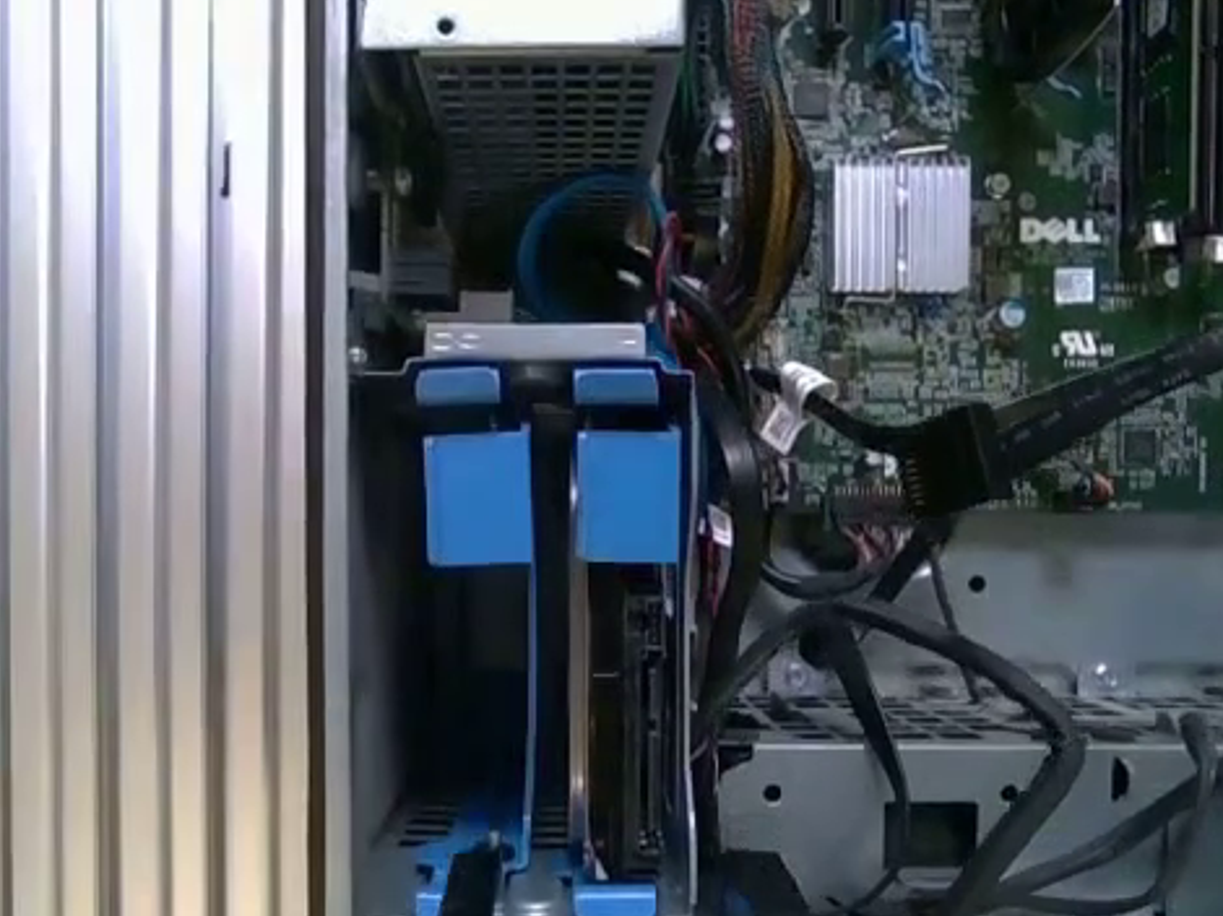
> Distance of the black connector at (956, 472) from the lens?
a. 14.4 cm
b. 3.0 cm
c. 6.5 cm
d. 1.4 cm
a
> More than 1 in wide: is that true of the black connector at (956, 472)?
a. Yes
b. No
b
